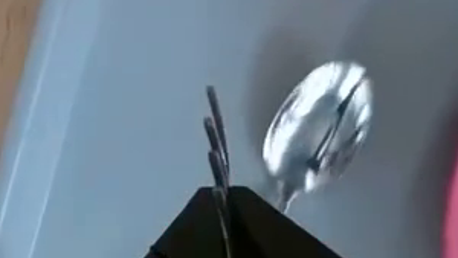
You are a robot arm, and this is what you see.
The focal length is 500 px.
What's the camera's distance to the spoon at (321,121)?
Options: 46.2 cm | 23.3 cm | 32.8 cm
23.3 cm

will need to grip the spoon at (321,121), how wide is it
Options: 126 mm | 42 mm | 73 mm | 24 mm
42 mm

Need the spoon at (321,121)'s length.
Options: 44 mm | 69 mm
69 mm

